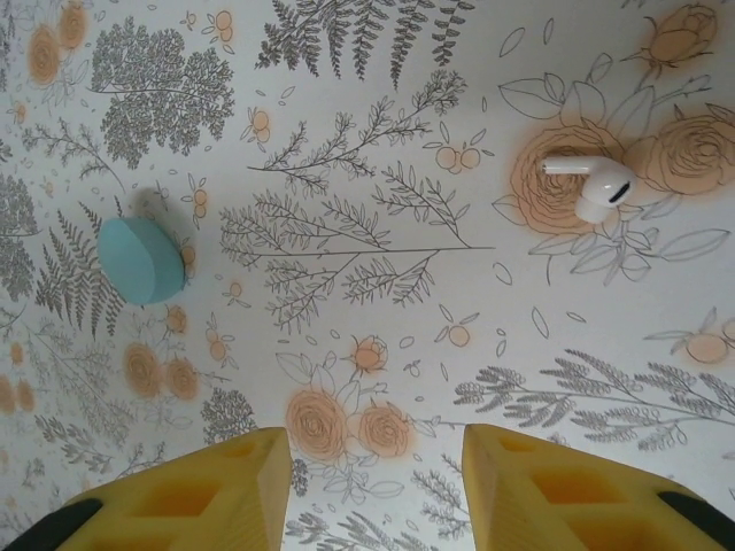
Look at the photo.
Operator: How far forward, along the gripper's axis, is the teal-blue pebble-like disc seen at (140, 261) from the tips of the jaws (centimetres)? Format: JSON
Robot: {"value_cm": 16.8}
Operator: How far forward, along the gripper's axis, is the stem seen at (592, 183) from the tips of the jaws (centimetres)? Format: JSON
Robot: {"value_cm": 8.5}
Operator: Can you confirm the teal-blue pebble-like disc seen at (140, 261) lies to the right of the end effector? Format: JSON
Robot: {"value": false}
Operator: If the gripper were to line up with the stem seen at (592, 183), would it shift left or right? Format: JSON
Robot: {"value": "right"}
